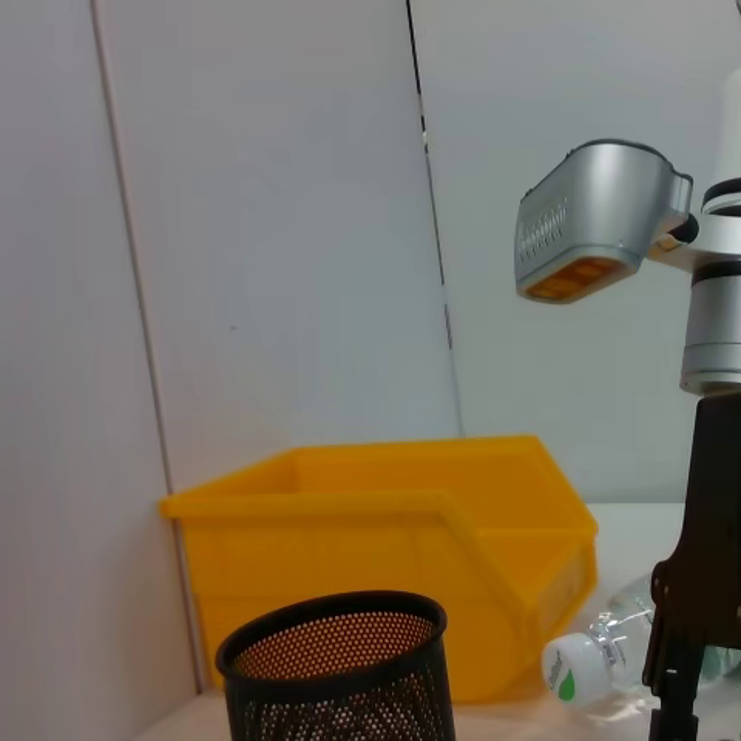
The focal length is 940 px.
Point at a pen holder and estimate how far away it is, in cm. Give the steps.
Pixel: (337, 680)
Edges: (218, 666), (446, 666)
Apparent size = 446 - 218 = 228 px
True size ≈ 7.9 cm
Depth = focal length · true size / apparent size = 940 · 7.9 / 228 = 32.6 cm
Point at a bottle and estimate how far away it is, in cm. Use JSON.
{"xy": [612, 672], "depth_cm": 45.1}
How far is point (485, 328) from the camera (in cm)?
90.9
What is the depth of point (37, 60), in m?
0.48
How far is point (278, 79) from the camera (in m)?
0.68
